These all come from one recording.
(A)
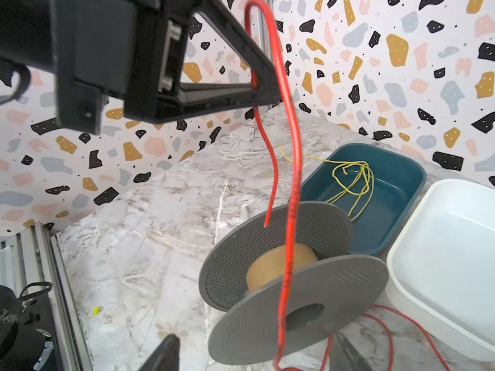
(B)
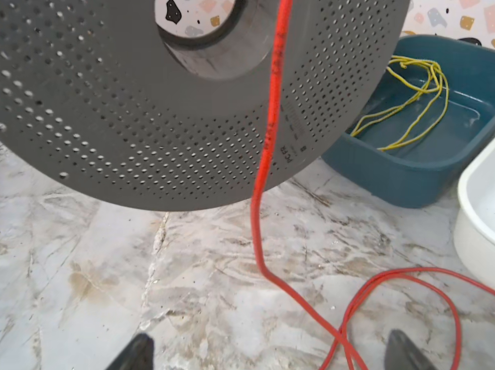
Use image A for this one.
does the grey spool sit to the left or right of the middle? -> Right.
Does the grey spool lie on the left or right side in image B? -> Left.
